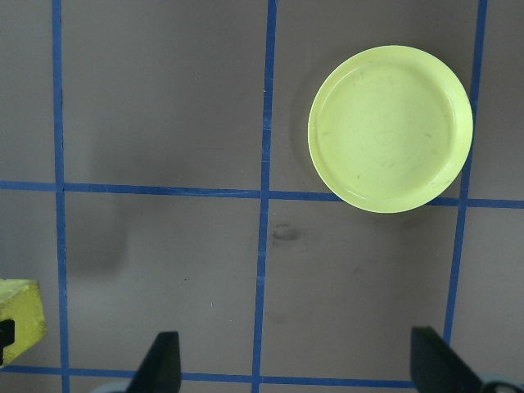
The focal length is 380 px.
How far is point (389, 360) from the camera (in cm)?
48.4
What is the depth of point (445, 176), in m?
0.44
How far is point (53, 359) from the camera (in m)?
0.48
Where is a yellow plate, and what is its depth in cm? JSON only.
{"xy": [390, 128], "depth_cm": 43.9}
